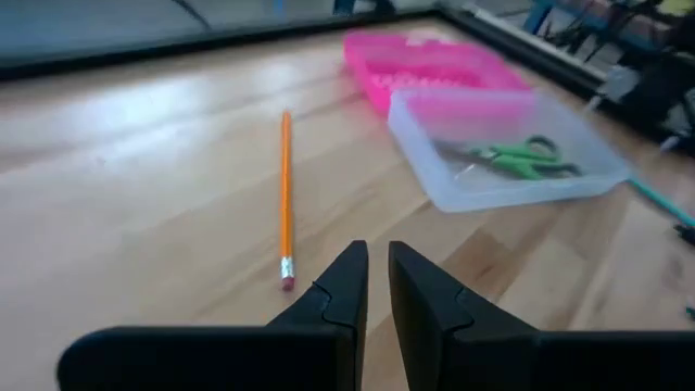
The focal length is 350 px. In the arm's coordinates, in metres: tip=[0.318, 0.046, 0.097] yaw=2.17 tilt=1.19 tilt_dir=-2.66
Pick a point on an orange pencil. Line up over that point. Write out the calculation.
Orange pencil: pixel (285, 196)
Where the gripper would land: (314, 379)
Gap right in the image: about -0.033 m
Gap up in the image: about 0.119 m
Image right, in the arm's axes = (cos(yaw), sin(yaw)) = (cos(2.17), sin(2.17)) = (-0.564, 0.826)
Image up, in the arm's axes = (-sin(yaw), cos(yaw)) = (-0.826, -0.564)
Move = gap right * image right + gap up * image up = -0.033 * (-0.564, 0.826) + 0.119 * (-0.826, -0.564) = (-0.080, -0.094) m
New position = tip + move = (0.318, 0.046) + (-0.080, -0.094) = (0.238, -0.048) m
Length of the move = sqrt((-0.080)^2 + (-0.094)^2) = 0.123 m
Lined up already (within 0.02 m)? 0.123 >= 0.02, so no
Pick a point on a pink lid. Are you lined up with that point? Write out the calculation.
Pink lid: pixel (422, 65)
Where the gripper would land: (314, 379)
Gap right in the image: about 0.111 m
Gap up in the image: about 0.400 m
Image right, in the arm's axes = (cos(yaw), sin(yaw)) = (cos(2.17), sin(2.17)) = (-0.564, 0.826)
Image up, in the arm's axes = (-sin(yaw), cos(yaw)) = (-0.826, -0.564)
Move = gap right * image right + gap up * image up = 0.111 * (-0.564, 0.826) + 0.400 * (-0.826, -0.564) = (-0.393, -0.134) m
New position = tip + move = (0.318, 0.046) + (-0.393, -0.134) = (-0.075, -0.088) m
Length of the move = sqrt((-0.393)^2 + (-0.134)^2) = 0.415 m
Lined up (within 0.02 m)? 0.415 >= 0.02, so no
